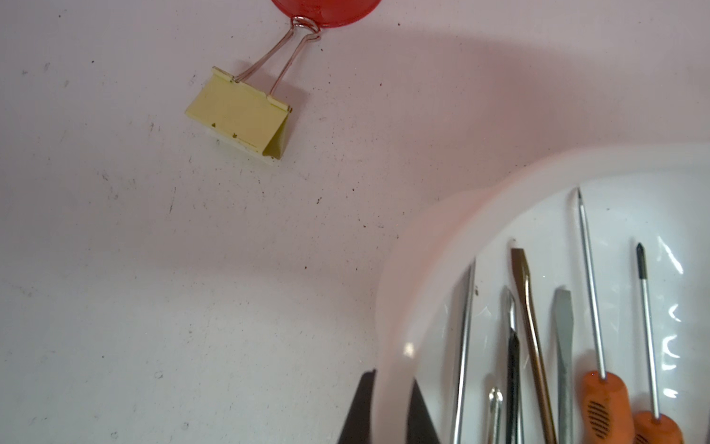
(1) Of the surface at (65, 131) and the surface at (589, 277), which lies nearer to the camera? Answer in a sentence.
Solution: It looks like the surface at (589, 277) is nearer.
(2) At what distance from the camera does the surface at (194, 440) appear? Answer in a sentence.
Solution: The camera is 178 mm from the surface at (194, 440).
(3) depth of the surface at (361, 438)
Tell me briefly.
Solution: Depth: 70 mm.
